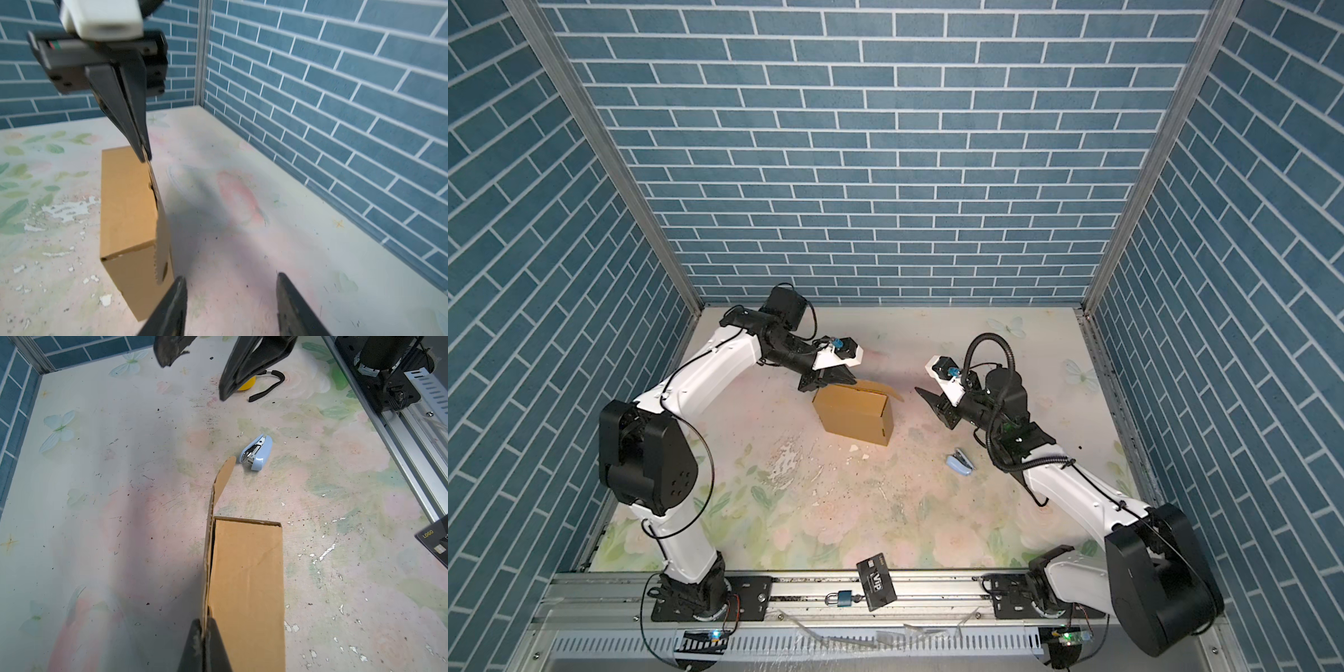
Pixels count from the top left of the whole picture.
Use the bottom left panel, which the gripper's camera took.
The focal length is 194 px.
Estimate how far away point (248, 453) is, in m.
0.324
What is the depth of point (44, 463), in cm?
41.4
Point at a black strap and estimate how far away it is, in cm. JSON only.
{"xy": [281, 377], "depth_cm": 39.8}
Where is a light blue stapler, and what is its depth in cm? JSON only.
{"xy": [256, 452], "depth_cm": 32.1}
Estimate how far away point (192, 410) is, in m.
0.407
